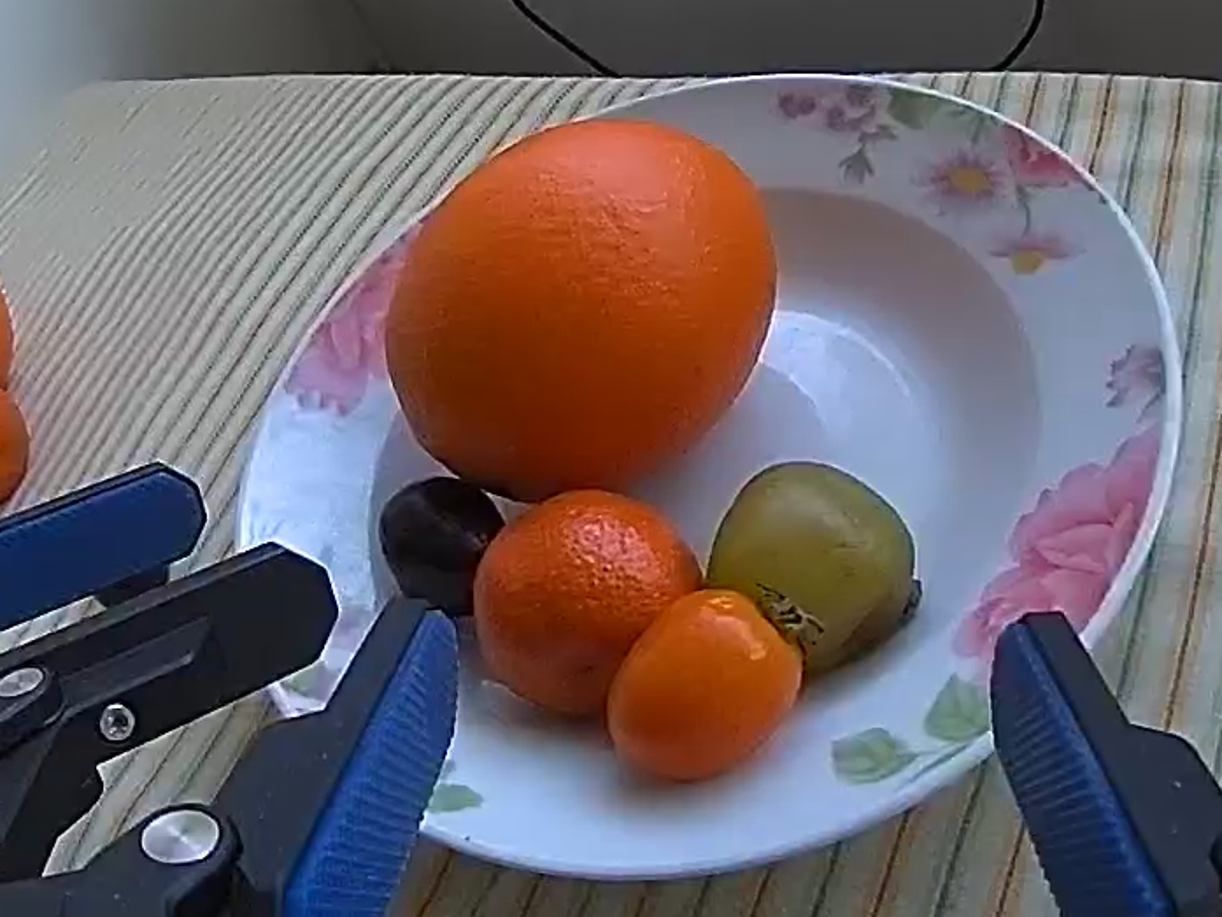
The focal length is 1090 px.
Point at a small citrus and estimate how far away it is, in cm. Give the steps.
Pixel: (702, 684)
Endpoints: (640, 637), (759, 756)
Size in the image = √((759 − 640)² + (756 − 637)²) = 168 px
Real size ≈ 2.3 cm
Depth = focal length × real size / size in the image = 1090 × 2.3 / 168 = 14.9 cm
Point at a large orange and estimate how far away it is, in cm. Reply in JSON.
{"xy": [582, 305], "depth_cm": 17.0}
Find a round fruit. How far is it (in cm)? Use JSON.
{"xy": [810, 561], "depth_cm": 15.8}
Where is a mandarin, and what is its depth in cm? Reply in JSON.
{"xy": [582, 600], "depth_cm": 15.6}
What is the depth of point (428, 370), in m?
0.180
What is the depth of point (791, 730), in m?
0.152
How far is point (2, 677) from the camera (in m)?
0.108
